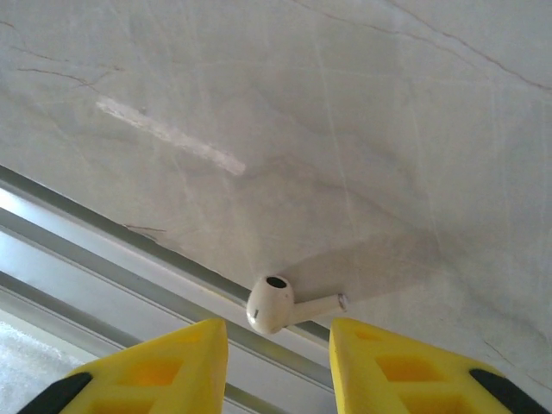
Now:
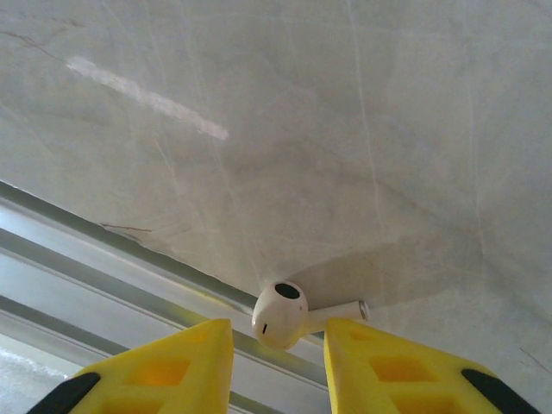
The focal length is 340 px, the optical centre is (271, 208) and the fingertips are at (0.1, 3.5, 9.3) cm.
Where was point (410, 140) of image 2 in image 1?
[371, 154]
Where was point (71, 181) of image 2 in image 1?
[104, 189]
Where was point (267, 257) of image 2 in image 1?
[260, 253]
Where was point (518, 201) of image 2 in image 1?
[464, 205]
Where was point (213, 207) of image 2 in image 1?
[216, 210]
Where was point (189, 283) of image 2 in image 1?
[194, 278]
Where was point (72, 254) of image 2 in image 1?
[98, 250]
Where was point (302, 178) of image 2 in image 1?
[287, 186]
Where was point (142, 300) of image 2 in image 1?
[152, 292]
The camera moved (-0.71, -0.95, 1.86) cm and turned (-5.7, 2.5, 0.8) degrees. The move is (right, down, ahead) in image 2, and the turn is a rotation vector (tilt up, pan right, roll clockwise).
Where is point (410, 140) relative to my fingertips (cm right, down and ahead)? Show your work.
Same point in image 1: (371, 154)
Lens distortion: small
Corrected for the turn = (371, 154) rotated by (5.7, -2.5, -0.8) degrees = (356, 118)
Disparity in x = 356 − 410 = -54 px
Pixels from centre = 356 − 271 = 85 px
Depth = (focal length × move right − pixels from centre × move ahead) / disparity = (340 × (-0.71) − 85 × 1.86) / (-54) = (-241.4 − 158.1) / (-54) = -399.5 / (-54) = 7.4 cm
Right of the camera = (x − centre x) × depth / focal length = (410 − 271) × 7.4 / 340 = 3.0 cm
Down from the camera = (y − centre y) × depth / focal length = (140 − 208) × 7.4 / 340 = -1.5 cm
From the fingertips = (right, down, depth) − fingertips = (3.0, -1.5, 7.4) − (0.1, 3.5, 9.3) = (2.9, -5.0, -1.9) cm
Would closing now pinch that exact spot? no
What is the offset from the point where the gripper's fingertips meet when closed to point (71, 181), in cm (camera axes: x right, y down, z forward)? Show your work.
Same point in image 1: (104, 189)
Lens distortion: small
Corrected for the turn = (104, 189) rotated by (5.7, -2.5, -0.8) degrees = (83, 156)
Disparity in y = 156 − 181 = -25 px
Pixels from centre = 156 − 208 = -52 px
Depth = (focal length × move down − pixels from centre × move ahead) / disparity = (340 × (-0.95) − (-52) × 1.86) / (-25) = (-323 − (-96.72)) / (-25) = -226.28 / (-25) = 9.1 cm
Right of the camera = (x − centre x) × depth / focal length = (71 − 271) × 9.1 / 340 = -5.4 cm
Down from the camera = (y − centre y) × depth / focal length = (181 − 208) × 9.1 / 340 = -0.7 cm
From the fingertips = (right, down, depth) − fingertips = (-5.4, -0.7, 9.1) − (0.1, 3.5, 9.3) = (-5.5, -4.2, -0.2) cm
Would closing now pinch that exact spot? no
